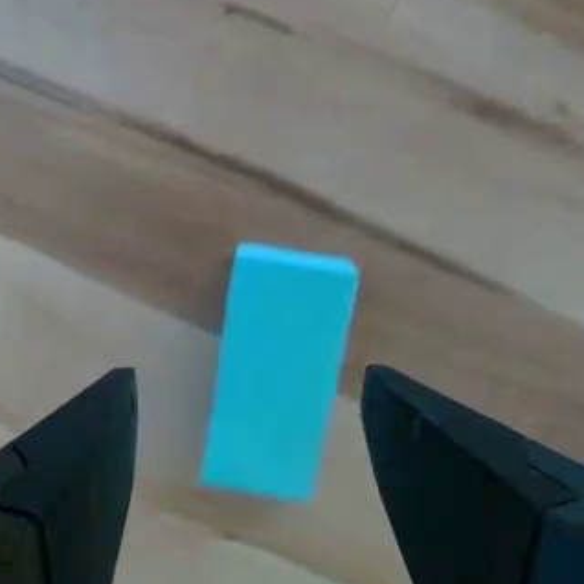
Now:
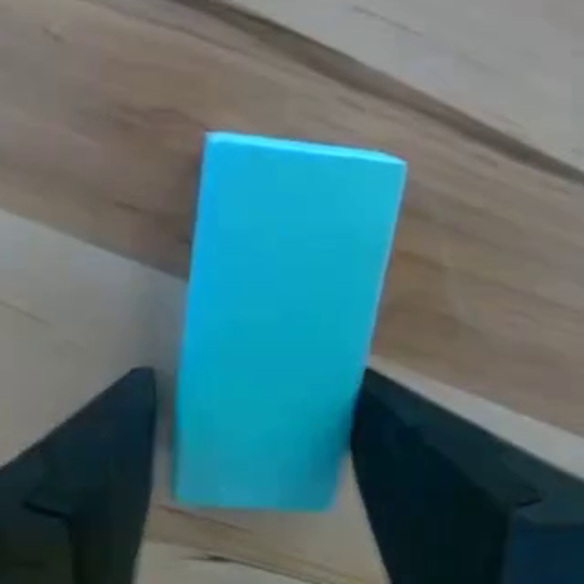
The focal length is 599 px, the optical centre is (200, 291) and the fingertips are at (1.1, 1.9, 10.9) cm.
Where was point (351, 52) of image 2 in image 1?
[331, 198]
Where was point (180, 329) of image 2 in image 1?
[215, 369]
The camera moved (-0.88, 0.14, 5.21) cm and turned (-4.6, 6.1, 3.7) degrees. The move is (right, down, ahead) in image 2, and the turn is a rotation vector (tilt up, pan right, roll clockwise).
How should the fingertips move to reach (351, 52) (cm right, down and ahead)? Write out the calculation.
Match in image 1: (331, 198)
Lens distortion: small
Corrected for the turn = (331, 198) rotated by (4.6, -6.1, -3.7) degrees = (259, 144)
Disparity in x = 259 − 351 = -92 px
Pixels from centre = 259 − 200 = 59 px
Depth = (focal length × move right − pixels from centre × move ahead) ÷ disparity = (599 × (-0.88) − 59 × 5.21) ÷ (-92) = (-527.12 − 307.39) ÷ (-92) = -834.51 ÷ (-92) = 9.1 cm
Right of the camera = (x − centre x) × depth ÷ focal length = (351 − 200) × 9.1 ÷ 599 = 2.3 cm
Down from the camera = (y − centre y) × depth ÷ focal length = (52 − 291) × 9.1 ÷ 599 = -3.6 cm
Offset = (right, down, depth) − fingertips = (2.3, -3.6, 9.1) − (1.1, 1.9, 10.9) = (1.2, -5.5, -1.8) cm
Between the fingers? no
